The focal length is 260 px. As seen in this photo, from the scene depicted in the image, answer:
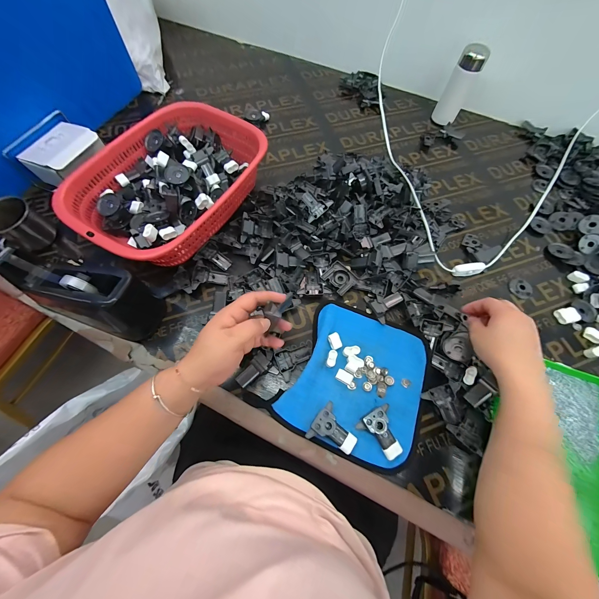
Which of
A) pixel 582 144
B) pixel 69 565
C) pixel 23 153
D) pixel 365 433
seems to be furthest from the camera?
pixel 582 144

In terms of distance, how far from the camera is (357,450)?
0.361 meters

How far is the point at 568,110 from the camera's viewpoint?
60.4 cm

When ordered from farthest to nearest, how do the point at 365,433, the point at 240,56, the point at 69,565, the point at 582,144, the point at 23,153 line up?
1. the point at 240,56
2. the point at 582,144
3. the point at 23,153
4. the point at 365,433
5. the point at 69,565

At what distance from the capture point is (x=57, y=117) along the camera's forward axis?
52.3 centimetres

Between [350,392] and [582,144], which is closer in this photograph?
[350,392]

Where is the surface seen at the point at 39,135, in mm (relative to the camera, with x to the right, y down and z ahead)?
(-508, -320, 506)

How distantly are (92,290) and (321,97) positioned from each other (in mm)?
712

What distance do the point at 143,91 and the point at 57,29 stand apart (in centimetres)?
22.4

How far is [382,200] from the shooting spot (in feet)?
1.625

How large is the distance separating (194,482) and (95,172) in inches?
20.47

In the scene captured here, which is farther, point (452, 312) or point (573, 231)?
point (573, 231)

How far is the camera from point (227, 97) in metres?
0.684

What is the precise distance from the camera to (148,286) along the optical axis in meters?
0.454

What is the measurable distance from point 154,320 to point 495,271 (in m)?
0.629

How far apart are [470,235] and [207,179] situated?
0.532m

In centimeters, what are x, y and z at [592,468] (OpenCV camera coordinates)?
(39.7, 22.9, 35.1)

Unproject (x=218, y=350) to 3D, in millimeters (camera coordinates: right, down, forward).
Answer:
(-83, 52, 264)

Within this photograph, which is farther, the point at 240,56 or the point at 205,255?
the point at 240,56

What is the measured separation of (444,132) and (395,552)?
1068mm

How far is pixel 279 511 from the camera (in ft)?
0.961

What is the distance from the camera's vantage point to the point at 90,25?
50.8 cm

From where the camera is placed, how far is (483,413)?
14.89 inches
